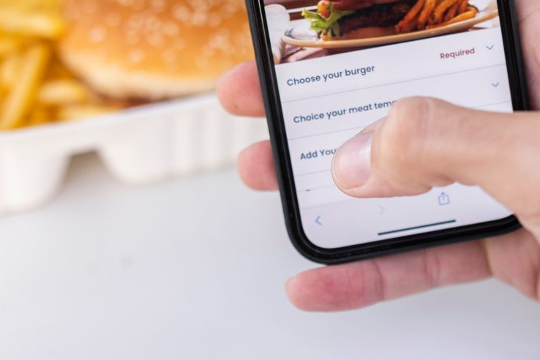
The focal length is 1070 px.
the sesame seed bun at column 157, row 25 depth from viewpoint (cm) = 38.1
